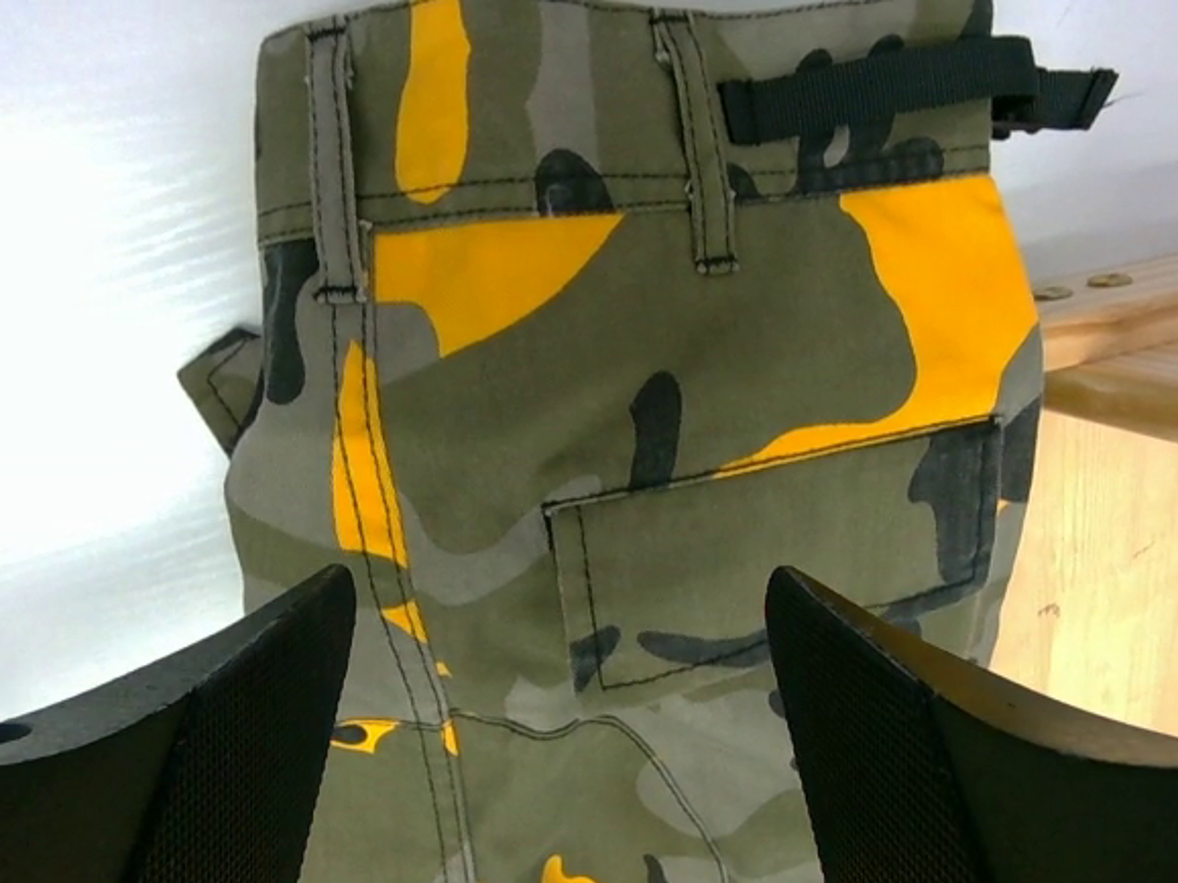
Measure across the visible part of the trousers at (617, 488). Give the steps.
Real size ≈ 22.5 cm
Edges: (224, 488), (1030, 488)
Apparent size = 1030 - 224 = 806 px
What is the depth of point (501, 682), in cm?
21.2
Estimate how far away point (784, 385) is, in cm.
19.5
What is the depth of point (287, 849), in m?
0.12
